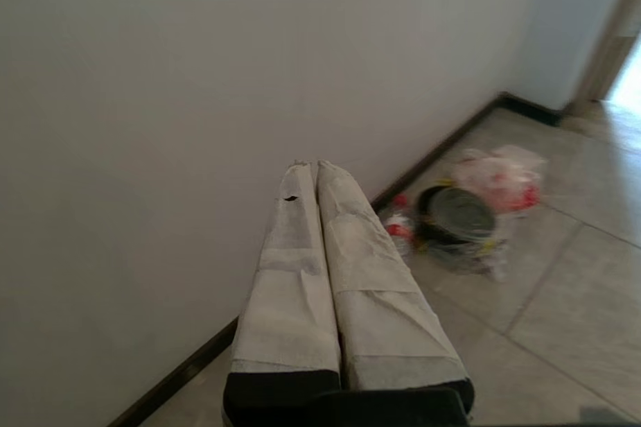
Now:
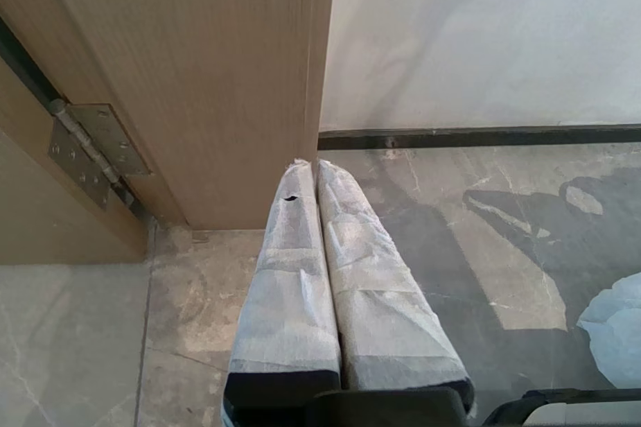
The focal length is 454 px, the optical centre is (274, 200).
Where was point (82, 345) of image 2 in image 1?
out of view
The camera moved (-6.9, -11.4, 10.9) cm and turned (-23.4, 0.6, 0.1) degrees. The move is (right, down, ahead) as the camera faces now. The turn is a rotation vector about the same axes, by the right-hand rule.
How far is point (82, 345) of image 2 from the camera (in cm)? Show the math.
Match in image 1: out of view, so can't triangulate
Depth by eye ≈ 66.1 cm
